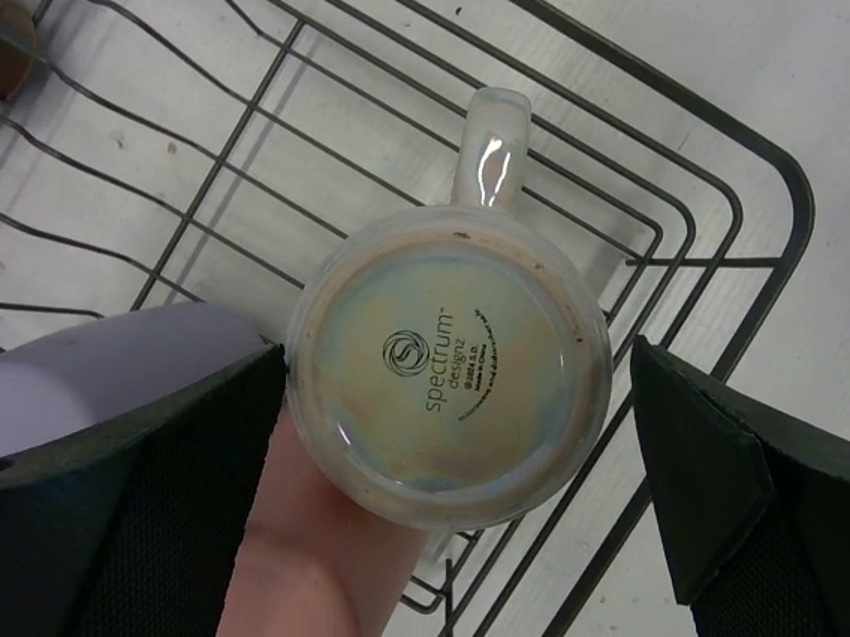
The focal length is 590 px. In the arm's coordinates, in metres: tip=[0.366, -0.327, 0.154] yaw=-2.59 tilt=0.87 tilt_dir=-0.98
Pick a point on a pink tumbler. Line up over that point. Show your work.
Pink tumbler: pixel (322, 548)
Spot straight below the gripper: (456, 378)
Gap right in the picture ≈ -0.032 m
Gap up in the picture ≈ -0.041 m
Picture right, in the arm's axes = (cos(yaw), sin(yaw)) = (cos(-2.59), sin(-2.59)) = (-0.852, -0.524)
Picture up, in the arm's axes = (-sin(yaw), cos(yaw)) = (0.524, -0.852)
Move = gap right × picture right + gap up × picture up = -0.032 × (-0.852, -0.524) + (-0.041) × (0.524, -0.852) = (0.006, 0.052) m
Target = tip + move = (0.366, -0.327) + (0.006, 0.052) = (0.372, -0.275) m
Length of the move = √(0.006² + 0.052²) = 0.052 m
Lined up to begin with (within 0.02 m)? 0.052 ≥ 0.02, so no
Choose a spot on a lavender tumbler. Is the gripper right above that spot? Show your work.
Lavender tumbler: pixel (105, 368)
Spot straight below the gripper: (456, 378)
Gap right in the picture ≈ -0.108 m
Gap up in the picture ≈ 0.000 m
Picture right, in the arm's axes = (cos(yaw), sin(yaw)) = (cos(-2.59), sin(-2.59)) = (-0.852, -0.524)
Picture up, in the arm's axes = (-sin(yaw), cos(yaw)) = (0.524, -0.852)
Move = gap right × picture right + gap up × picture up = -0.108 × (-0.852, -0.524) + 0.000 × (0.524, -0.852) = (0.092, 0.057) m
Target = tip + move = (0.366, -0.327) + (0.092, 0.057) = (0.458, -0.270) m
Length of the move = √(0.092² + 0.057²) = 0.108 m
Lined up (within 0.02 m)? 0.108 ≥ 0.02, so no
